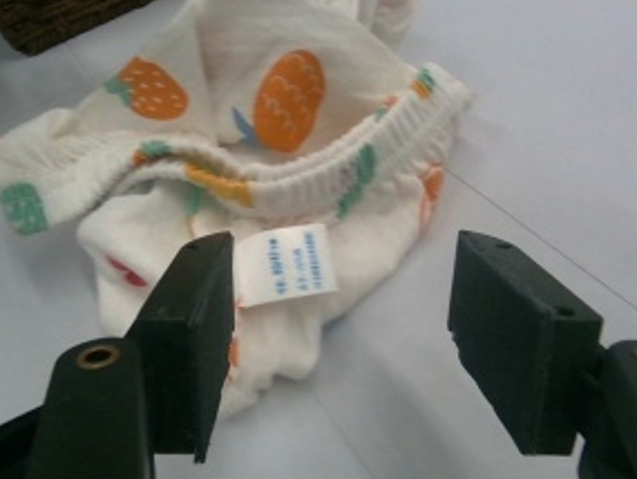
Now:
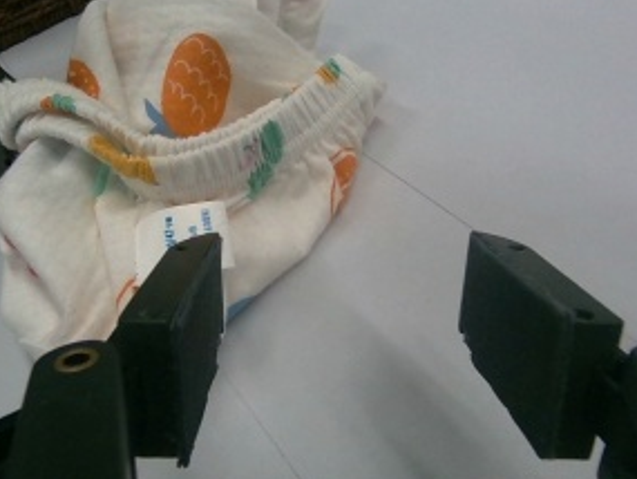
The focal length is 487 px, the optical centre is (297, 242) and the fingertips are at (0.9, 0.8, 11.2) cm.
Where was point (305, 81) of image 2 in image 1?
[398, 95]
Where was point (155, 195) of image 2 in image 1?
[248, 214]
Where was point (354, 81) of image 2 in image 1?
[446, 94]
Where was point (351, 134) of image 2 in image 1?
[440, 150]
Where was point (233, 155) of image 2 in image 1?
[329, 179]
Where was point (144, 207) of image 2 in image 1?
[239, 225]
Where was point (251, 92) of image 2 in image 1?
[342, 105]
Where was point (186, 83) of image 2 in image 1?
[282, 100]
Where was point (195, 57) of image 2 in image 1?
[294, 74]
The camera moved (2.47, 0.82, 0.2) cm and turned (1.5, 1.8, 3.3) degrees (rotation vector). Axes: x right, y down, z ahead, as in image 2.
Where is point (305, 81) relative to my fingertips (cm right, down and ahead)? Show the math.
Match in image 1: (398, 95)
Lens distortion: small
With the camera's turn undone = (398, 95) rotated by (-1.5, -1.8, -3.3) degrees = (373, 105)
Disparity in x = 373 - 305 = 68 px
Pixels from centre = 373 - 297 = 76 px
Depth = (focal length * move right - pixels from centre * move ahead) / disparity = (487 * 2.47 - 76 * 0.2) / 68 = (1202.89 - 15.2) / 68 = 1187.69 / 68 = 17.5 cm
Right of the camera = (x - centre x) * depth / focal length = (305 - 297) * 17.5 / 487 = 0.3 cm
Down from the camera = (y - centre y) * depth / focal length = (81 - 242) * 17.5 / 487 = -5.8 cm
Offset = (right, down, depth) - fingertips = (0.3, -5.8, 17.5) - (0.9, 0.8, 11.2) = (-0.6, -6.6, 6.3) cm
Between the fingers? no
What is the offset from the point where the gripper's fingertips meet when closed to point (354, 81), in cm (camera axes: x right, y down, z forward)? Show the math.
Match in image 1: (446, 94)
Lens distortion: small
With the camera's turn undone = (446, 94) rotated by (-1.5, -1.8, -3.3) degrees = (420, 101)
Disparity in x = 420 - 354 = 66 px
Pixels from centre = 420 - 297 = 123 px
Depth = (focal length * move right - pixels from centre * move ahead) / disparity = (487 * 2.47 - 123 * 0.2) / 66 = (1202.89 - 24.6) / 66 = 1178.29 / 66 = 17.9 cm
Right of the camera = (x - centre x) * depth / focal length = (354 - 297) * 17.9 / 487 = 2.1 cm
Down from the camera = (y - centre y) * depth / focal length = (81 - 242) * 17.9 / 487 = -5.9 cm
Offset = (right, down, depth) - fingertips = (2.1, -5.9, 17.9) - (0.9, 0.8, 11.2) = (1.2, -6.7, 6.7) cm
Between the fingers? no
